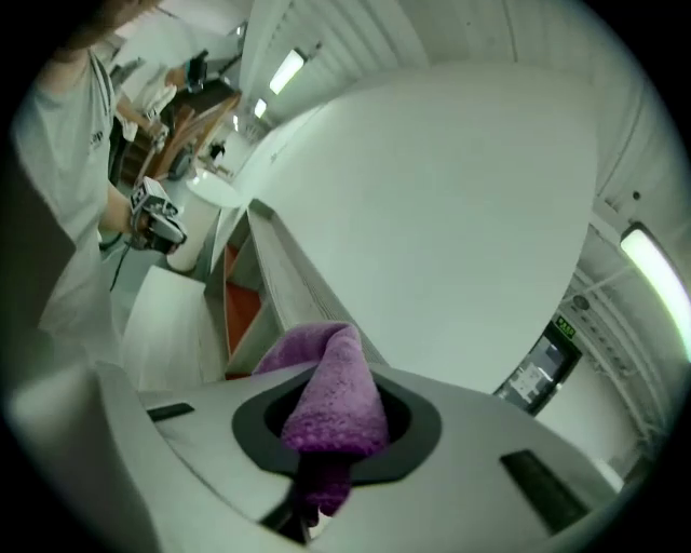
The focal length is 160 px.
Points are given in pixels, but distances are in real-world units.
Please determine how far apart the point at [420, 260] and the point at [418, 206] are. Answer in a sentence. A straight line from the point at [420, 260] to the point at [418, 206] would be 129mm long.
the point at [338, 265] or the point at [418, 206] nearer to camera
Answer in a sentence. Of the point at [418, 206] and the point at [338, 265], the one nearer the lens is the point at [418, 206].
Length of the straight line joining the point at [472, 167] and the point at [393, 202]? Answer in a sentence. A string stretched from the point at [472, 167] to the point at [393, 202] would measure 204mm.
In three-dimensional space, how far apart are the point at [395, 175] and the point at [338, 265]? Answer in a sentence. The actual distance between the point at [395, 175] and the point at [338, 265] is close to 288mm.
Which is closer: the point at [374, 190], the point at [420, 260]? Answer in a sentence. Between the point at [374, 190] and the point at [420, 260], the lens is nearest to the point at [420, 260].
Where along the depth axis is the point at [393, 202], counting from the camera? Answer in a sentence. The point at [393, 202] sits 370mm from the camera.
